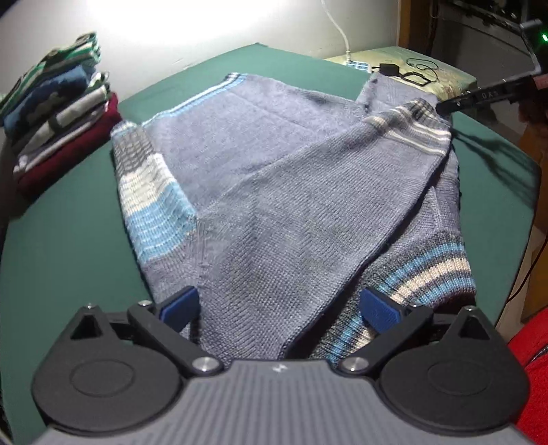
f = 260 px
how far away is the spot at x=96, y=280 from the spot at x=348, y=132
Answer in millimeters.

around 300 mm

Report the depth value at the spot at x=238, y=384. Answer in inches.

around 2.0 in

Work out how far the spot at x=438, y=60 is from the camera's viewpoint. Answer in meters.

around 0.864 m

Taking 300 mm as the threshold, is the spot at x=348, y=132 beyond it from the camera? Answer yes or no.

no

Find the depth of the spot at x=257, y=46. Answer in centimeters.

around 61.9 cm

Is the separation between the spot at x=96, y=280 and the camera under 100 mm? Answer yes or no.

no

